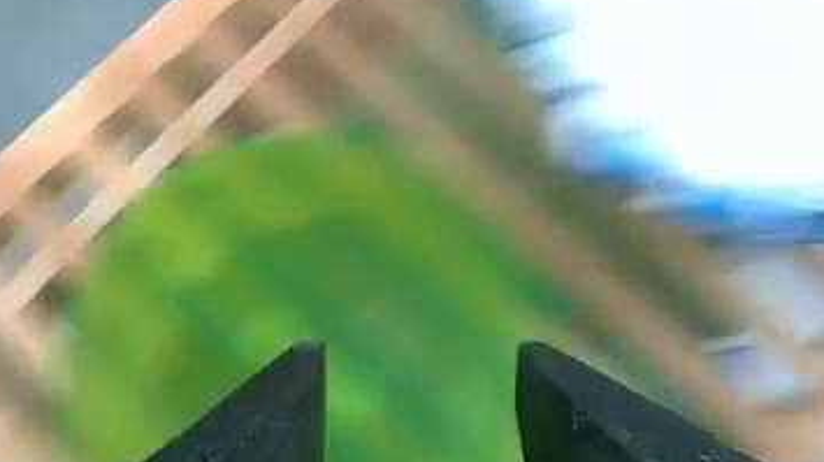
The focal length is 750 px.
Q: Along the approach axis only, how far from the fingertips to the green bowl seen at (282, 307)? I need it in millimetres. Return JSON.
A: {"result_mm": 107}
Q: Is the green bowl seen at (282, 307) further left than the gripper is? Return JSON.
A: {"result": true}
